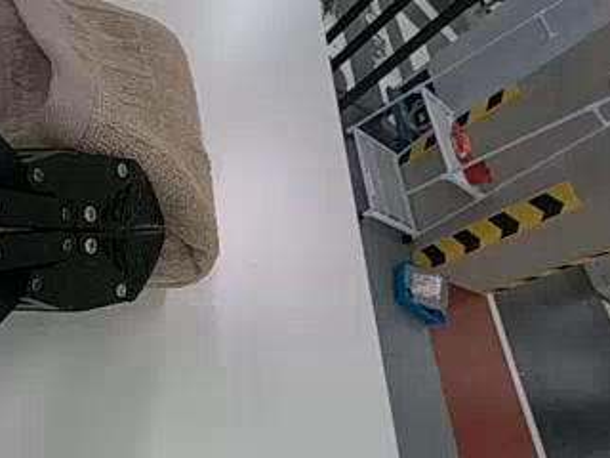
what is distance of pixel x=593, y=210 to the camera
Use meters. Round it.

1.82 meters

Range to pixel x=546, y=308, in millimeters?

3595 millimeters

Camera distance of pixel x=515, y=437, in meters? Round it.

2.20 meters

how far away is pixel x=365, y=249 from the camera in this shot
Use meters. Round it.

1.96 meters

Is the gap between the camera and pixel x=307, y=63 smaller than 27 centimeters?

Nope

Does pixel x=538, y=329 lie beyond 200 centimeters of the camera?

Yep

